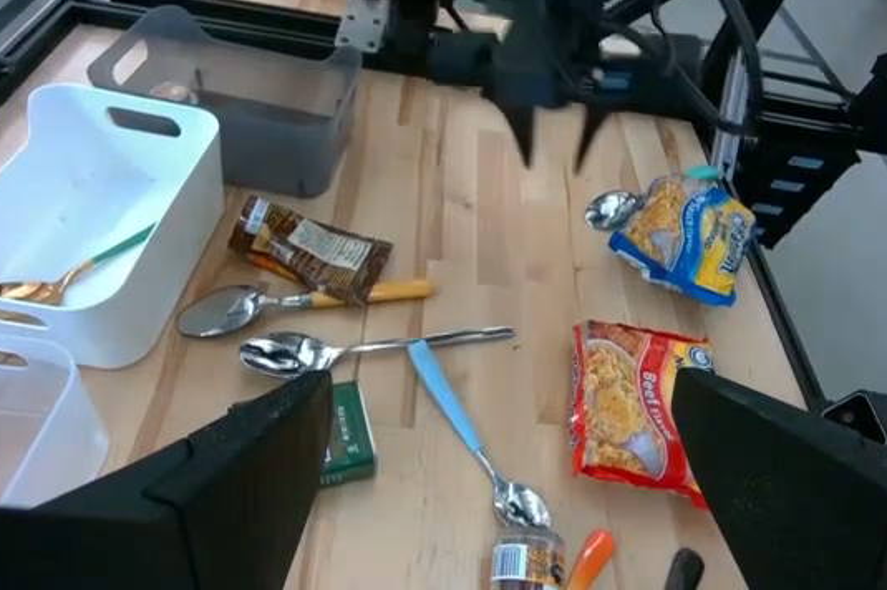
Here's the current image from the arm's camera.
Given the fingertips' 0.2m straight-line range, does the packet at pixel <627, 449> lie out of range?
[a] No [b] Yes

b

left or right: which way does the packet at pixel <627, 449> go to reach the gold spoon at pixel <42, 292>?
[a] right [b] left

b

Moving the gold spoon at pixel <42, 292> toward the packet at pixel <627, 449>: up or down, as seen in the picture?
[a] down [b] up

a

